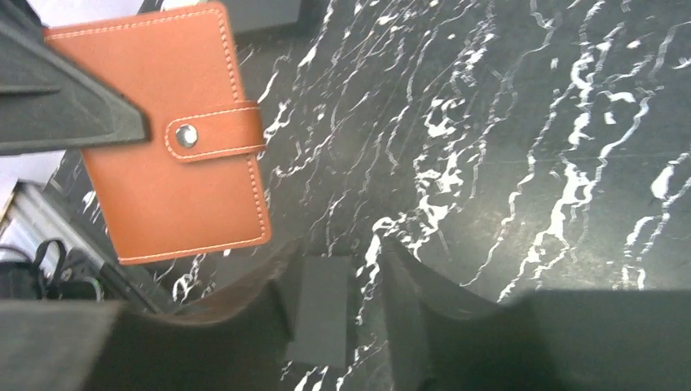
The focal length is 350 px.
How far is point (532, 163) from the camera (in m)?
0.309
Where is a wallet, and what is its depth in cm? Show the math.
Pixel: (176, 182)
Edges: (83, 158), (257, 104)
Size in pixels = √((257 − 83)² + (158 − 104)²) = 182 px
True size ≈ 8.1 cm
Distance = focal length × true size ÷ size in pixels = 350 × 8.1 ÷ 182 = 15.6 cm
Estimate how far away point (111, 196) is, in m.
0.159
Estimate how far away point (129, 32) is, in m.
0.143
